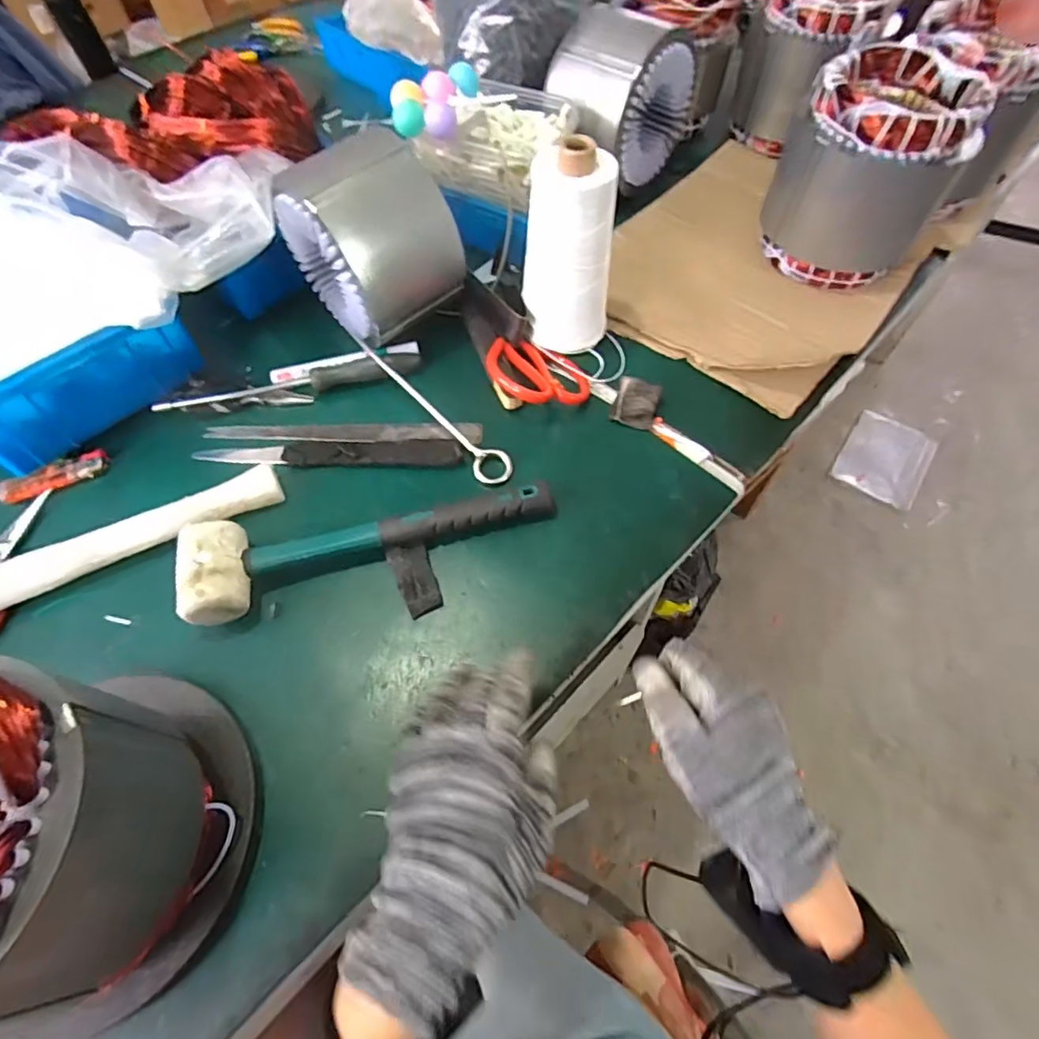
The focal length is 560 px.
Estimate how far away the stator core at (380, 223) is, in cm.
52.1
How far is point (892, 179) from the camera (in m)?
0.475
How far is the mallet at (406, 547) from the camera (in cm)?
44.0
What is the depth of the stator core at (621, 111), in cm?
62.4
